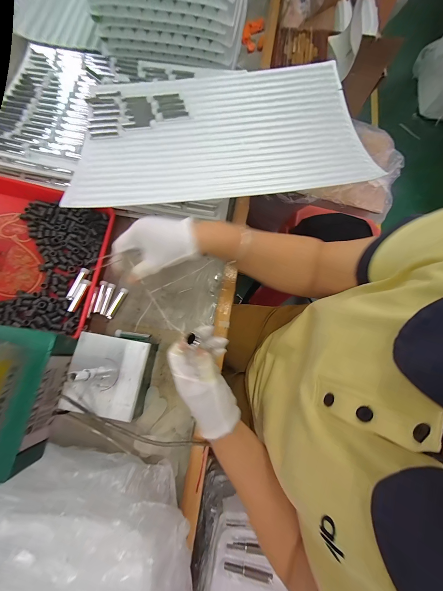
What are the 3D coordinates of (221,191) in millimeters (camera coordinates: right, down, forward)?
(0, -163, 347)

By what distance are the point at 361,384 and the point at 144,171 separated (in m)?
0.439

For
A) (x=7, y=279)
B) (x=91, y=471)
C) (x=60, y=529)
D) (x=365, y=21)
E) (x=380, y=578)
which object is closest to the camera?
(x=380, y=578)

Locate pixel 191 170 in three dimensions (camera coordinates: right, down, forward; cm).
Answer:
(-5.2, -21.7, 38.6)

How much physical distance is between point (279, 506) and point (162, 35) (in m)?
0.906

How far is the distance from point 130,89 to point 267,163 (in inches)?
13.35

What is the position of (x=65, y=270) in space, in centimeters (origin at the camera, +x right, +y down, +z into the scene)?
(-30.6, -4.9, 43.4)

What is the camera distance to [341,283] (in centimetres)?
29.7

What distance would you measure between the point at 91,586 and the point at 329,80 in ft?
2.777

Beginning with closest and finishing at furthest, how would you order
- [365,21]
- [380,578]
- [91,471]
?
[380,578], [91,471], [365,21]

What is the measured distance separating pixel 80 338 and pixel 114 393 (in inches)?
4.18

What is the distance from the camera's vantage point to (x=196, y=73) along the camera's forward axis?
18.98 inches

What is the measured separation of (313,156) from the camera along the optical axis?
14.83 inches

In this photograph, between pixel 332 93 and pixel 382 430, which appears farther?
pixel 332 93

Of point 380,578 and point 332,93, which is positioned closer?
point 380,578

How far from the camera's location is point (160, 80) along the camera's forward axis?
47.2cm

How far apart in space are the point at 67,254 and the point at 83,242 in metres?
0.037

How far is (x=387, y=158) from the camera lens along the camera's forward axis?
2.692 ft

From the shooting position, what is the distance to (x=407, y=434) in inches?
5.80

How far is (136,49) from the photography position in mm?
537

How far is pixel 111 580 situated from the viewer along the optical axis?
24.1 cm

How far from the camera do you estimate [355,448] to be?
175 mm

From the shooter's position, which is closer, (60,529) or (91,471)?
(60,529)
